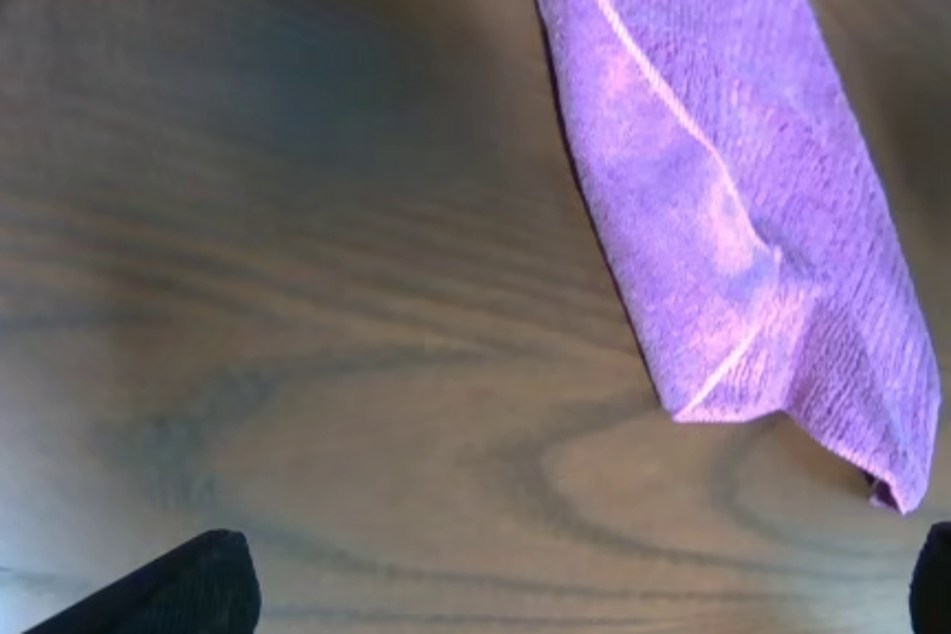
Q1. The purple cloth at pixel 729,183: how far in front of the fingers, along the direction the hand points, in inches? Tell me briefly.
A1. Around 7.5 inches to go.

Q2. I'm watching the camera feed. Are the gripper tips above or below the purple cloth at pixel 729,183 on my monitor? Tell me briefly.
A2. The gripper tips appear below the purple cloth at pixel 729,183 in the shot.

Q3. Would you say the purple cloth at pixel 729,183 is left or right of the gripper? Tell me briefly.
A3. The purple cloth at pixel 729,183? right.

